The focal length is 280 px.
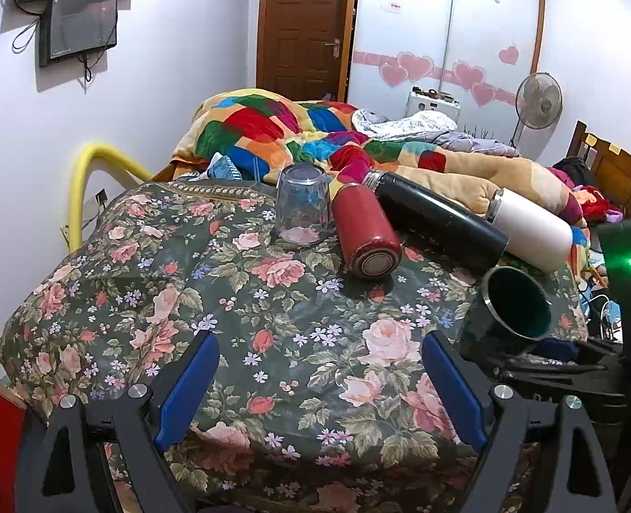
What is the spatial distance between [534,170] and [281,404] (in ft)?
2.723

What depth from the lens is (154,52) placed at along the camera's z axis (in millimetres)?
1052

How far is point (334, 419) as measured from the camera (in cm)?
19.2

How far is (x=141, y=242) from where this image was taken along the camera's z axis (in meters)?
0.364

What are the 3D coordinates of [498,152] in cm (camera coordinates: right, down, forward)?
(57.2, -32.9, 68.7)

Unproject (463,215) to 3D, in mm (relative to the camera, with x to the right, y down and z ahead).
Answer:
(178, -49, 299)

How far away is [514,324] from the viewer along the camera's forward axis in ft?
0.649

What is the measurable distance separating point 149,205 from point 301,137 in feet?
1.715

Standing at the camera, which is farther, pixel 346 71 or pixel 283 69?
pixel 283 69

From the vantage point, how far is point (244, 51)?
213.1cm

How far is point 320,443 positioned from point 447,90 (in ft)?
7.580

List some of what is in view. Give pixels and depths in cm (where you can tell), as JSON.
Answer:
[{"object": "red flask", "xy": [366, 234], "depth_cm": 27.1}, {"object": "white flask", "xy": [533, 228], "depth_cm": 28.8}, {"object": "black flask", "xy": [438, 221], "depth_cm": 31.0}, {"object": "clear glass", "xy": [303, 205]}, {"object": "patchwork quilt", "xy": [275, 121], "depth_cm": 76.5}]

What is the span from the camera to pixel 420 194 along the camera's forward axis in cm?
32.8

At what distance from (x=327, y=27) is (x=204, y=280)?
2.751 m

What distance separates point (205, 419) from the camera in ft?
0.602

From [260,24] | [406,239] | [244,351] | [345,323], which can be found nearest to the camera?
[244,351]

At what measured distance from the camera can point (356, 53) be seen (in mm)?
1663

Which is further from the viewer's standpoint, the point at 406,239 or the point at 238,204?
the point at 238,204
